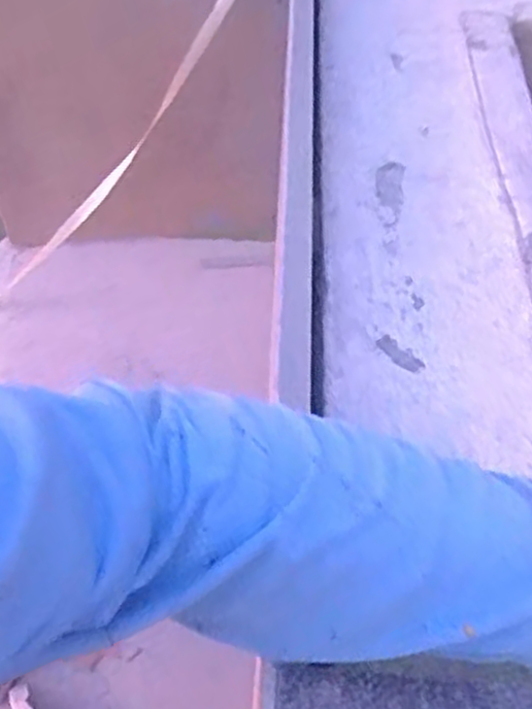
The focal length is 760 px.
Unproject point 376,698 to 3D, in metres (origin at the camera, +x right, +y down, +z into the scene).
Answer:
(0.042, 0.132, 0.289)

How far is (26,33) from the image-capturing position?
51.27 inches

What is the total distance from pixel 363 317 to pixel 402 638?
249 mm

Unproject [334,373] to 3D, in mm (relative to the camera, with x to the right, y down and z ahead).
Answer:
(39, 12, 452)

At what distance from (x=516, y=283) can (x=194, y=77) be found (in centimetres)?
55.1

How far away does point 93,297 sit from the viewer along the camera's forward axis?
3.449 feet

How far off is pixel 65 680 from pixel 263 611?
1.744 feet

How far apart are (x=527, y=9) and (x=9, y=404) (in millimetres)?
693

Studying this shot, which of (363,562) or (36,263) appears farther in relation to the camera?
(36,263)

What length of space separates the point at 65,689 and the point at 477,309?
1.717 ft

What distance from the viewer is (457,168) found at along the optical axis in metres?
0.582

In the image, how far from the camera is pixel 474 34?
0.725 metres

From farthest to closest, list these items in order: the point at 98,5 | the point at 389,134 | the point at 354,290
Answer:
the point at 98,5 > the point at 389,134 > the point at 354,290

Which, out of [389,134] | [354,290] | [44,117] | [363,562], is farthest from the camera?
[44,117]

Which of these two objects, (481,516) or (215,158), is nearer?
(481,516)

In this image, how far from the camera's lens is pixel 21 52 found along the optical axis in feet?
4.322

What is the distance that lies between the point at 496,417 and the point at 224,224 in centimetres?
69.3

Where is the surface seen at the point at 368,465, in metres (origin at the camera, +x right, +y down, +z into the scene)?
(0.034, 0.039, 0.265)

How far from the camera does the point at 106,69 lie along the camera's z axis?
1431 mm

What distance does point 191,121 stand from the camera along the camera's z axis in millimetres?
952

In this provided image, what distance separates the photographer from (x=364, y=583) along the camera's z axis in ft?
0.847

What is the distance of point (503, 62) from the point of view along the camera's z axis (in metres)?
0.698

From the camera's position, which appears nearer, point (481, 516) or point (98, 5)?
point (481, 516)
